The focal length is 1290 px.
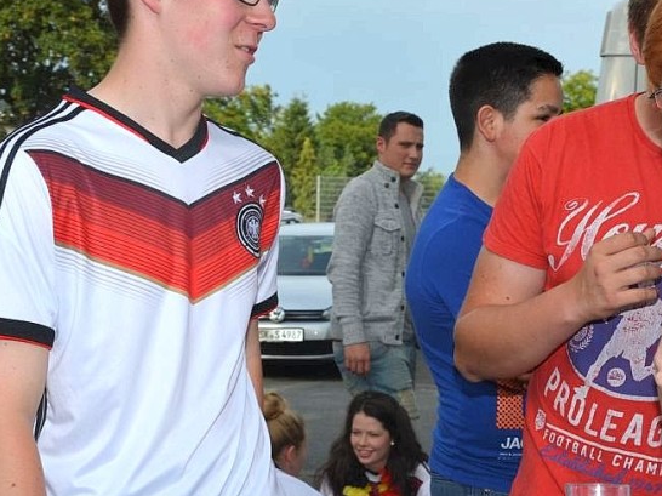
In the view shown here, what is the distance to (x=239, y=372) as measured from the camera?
265 cm

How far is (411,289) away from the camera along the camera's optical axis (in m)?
3.97

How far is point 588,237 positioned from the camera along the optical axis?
2.82 m

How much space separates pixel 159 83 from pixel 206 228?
0.30 metres

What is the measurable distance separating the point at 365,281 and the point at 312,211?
181 feet

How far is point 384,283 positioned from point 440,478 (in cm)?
368

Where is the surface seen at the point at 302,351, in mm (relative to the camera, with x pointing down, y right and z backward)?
(1129, -312, -14190)

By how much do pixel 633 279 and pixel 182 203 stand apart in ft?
2.94

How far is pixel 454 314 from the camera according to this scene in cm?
381

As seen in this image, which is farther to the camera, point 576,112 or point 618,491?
point 576,112

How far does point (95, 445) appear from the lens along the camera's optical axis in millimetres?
2388

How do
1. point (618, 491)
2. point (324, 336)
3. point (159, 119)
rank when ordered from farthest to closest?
point (324, 336) > point (159, 119) > point (618, 491)

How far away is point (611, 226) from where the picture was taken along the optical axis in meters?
2.79

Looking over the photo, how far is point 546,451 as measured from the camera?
2.88 metres

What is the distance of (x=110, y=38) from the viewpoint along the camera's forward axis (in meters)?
47.4

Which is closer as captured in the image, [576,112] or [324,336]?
[576,112]

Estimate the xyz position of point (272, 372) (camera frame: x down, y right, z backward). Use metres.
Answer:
(1.42, -0.67, -14.72)

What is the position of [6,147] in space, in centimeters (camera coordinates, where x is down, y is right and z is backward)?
(-18, -59, -236)

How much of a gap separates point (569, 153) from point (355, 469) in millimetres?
3504

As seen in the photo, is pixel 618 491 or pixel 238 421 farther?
pixel 238 421

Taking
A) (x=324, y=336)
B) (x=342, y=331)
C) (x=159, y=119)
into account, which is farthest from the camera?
(x=324, y=336)

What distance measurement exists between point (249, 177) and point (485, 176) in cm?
148

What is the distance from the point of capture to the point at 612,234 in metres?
2.77
